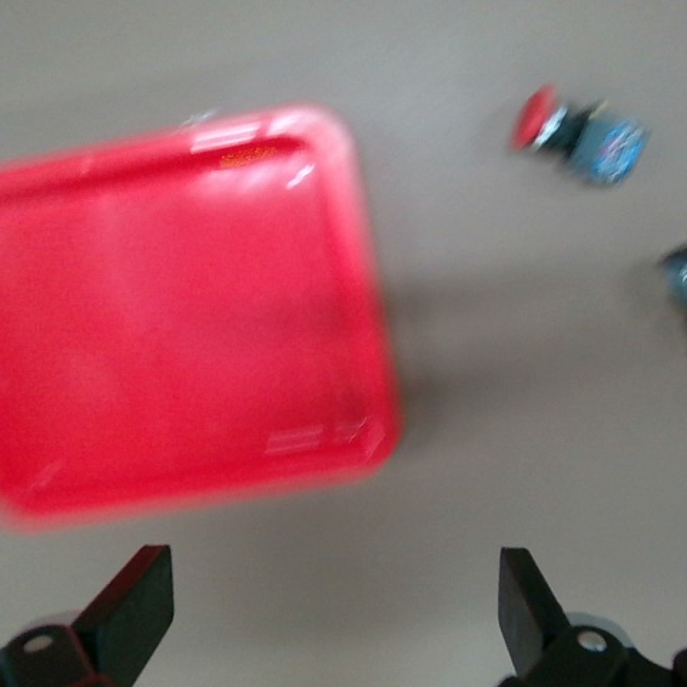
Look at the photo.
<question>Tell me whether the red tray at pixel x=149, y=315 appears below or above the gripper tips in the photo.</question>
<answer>Above.</answer>
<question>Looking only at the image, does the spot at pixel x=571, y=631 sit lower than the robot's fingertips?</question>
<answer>Yes.</answer>
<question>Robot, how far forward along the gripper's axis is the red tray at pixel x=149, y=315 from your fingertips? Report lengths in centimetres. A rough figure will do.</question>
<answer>27 centimetres.</answer>
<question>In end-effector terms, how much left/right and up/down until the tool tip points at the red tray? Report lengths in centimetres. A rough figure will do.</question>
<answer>Left: 16 centimetres; up: 7 centimetres.</answer>
